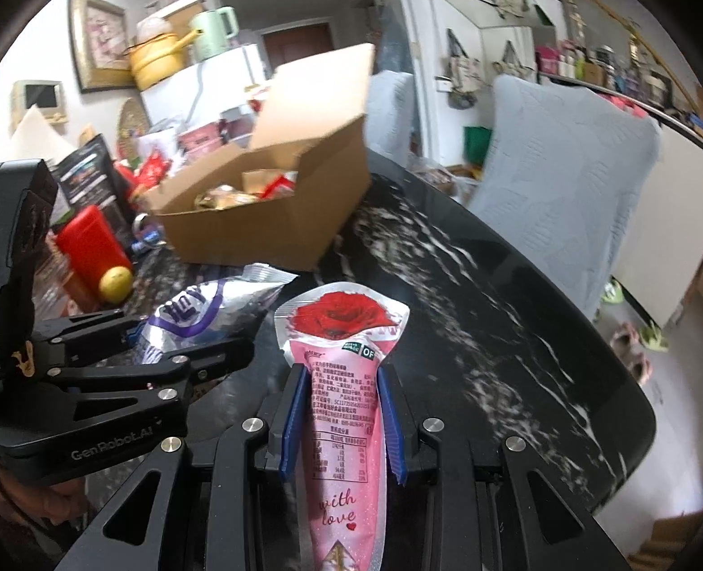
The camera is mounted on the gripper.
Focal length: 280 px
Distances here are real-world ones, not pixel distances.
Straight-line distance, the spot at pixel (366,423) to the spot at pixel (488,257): 9 in.
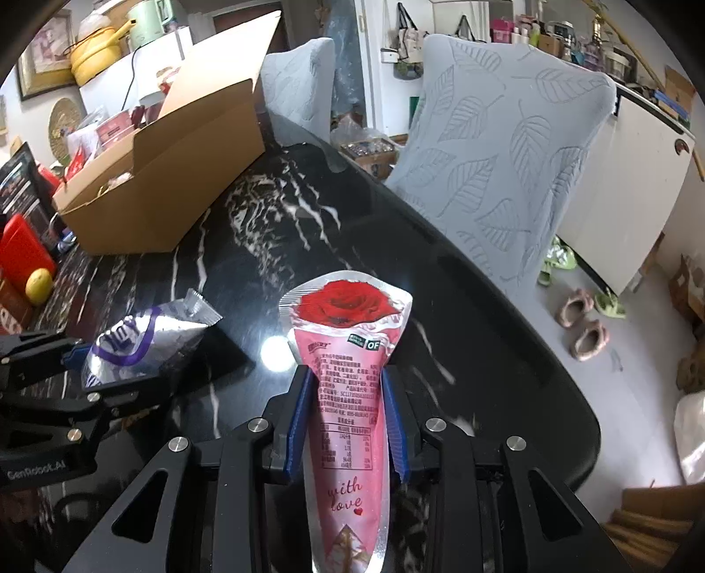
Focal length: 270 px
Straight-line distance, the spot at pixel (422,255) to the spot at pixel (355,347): 4 in.
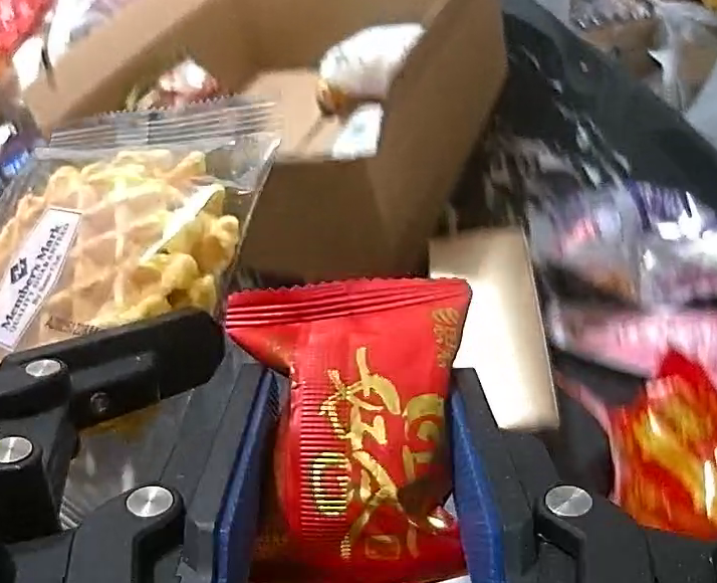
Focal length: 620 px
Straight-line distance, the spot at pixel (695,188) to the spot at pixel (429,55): 7 in.
